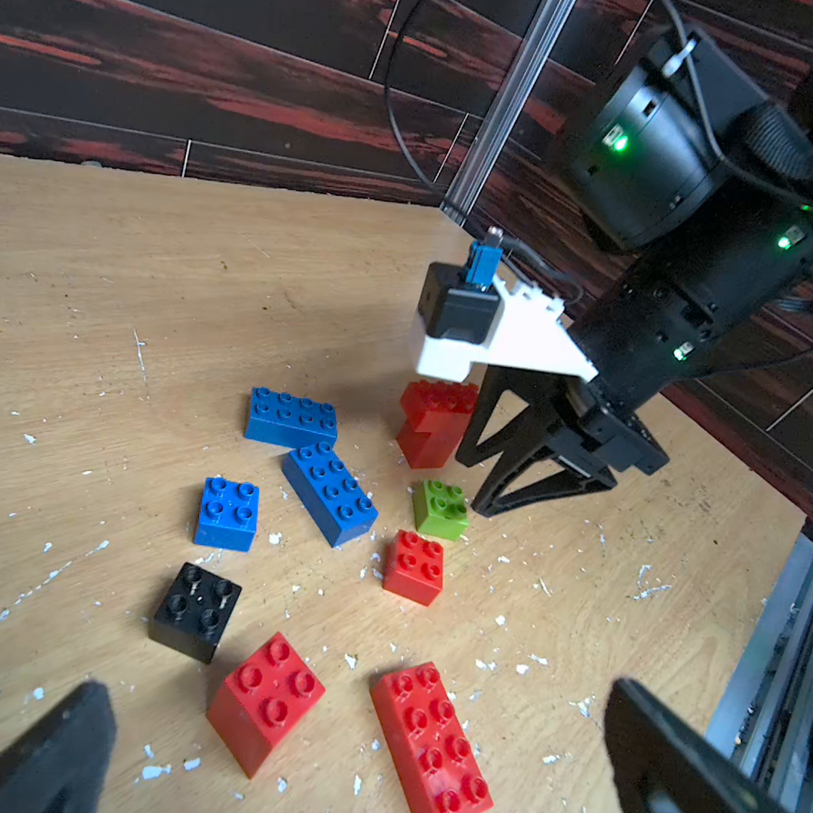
Work out how far left or right the red square @ 417,557 is from the claw. (in cm) Roughly is fine. Return JSON. Count left as positive. -> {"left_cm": -5}
Work out how far left or right the black square @ 191,616 is from the claw. (in cm) Roughly is fine. Return JSON. Count left as positive. -> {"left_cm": 7}
Work out how far left or right the lime green brick @ 442,516 is from the claw. (in cm) Roughly is fine. Return JSON. Count left as positive. -> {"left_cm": -7}
how far ahead of the gripper tips is the black square @ 191,616 along its axis
(in cm) Roughly is fine. Return JSON. -> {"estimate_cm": 11}
What is the remaining forward travel for the fingers to reach the red square @ 417,557? (in cm) Roughly is fine. Return JSON. -> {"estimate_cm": 17}
